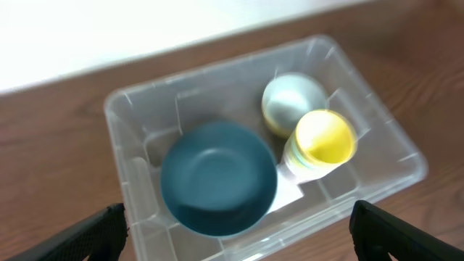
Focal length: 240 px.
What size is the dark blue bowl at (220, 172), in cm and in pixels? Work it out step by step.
Real size ≈ 16.5 cm
Edges: (178, 220), (260, 139)
Size in pixels = sqrt((260 - 178)^2 + (220 - 139)^2) = 115 px
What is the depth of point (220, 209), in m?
0.35
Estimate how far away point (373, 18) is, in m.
0.65
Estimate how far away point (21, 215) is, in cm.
38.6
